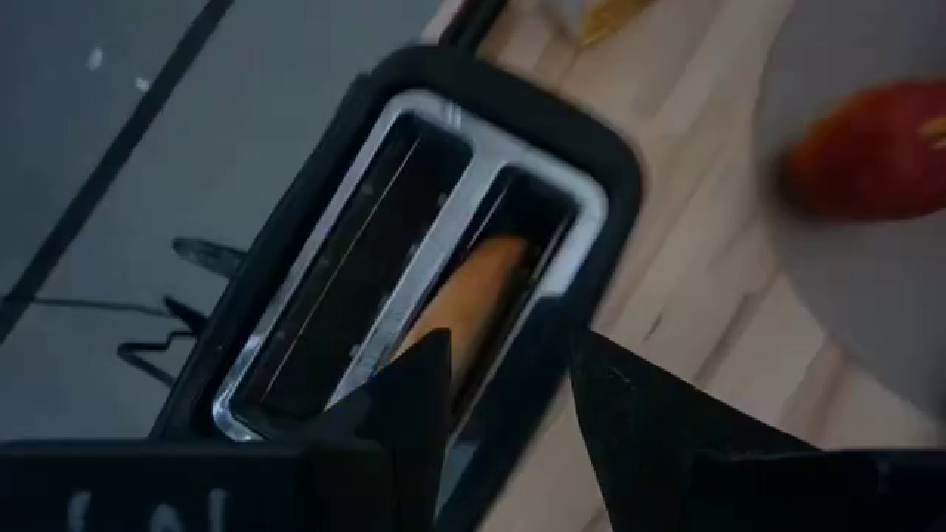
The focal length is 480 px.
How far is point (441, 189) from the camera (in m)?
0.175
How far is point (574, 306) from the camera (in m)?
0.158
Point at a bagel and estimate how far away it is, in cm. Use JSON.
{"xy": [473, 296], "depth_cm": 16.3}
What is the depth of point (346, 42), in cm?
118.5
